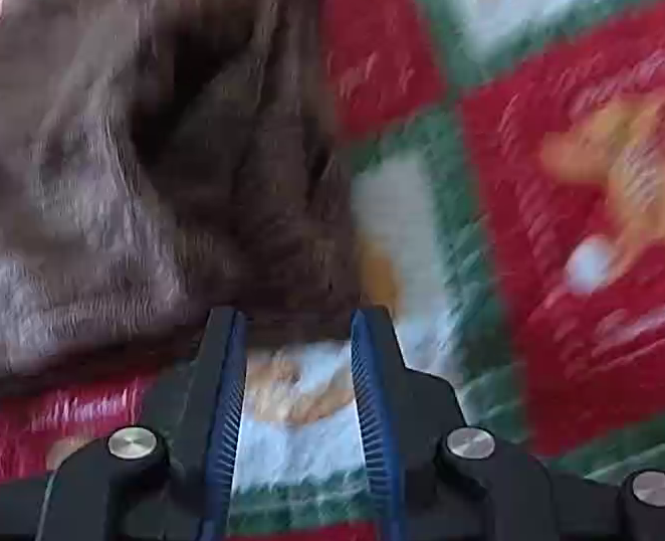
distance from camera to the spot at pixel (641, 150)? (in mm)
124

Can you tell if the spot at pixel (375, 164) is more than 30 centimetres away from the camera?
no

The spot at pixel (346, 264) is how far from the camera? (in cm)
14.6

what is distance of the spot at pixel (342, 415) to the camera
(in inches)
5.4

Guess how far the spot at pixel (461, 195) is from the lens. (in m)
0.142

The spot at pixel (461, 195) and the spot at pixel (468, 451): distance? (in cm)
7.4

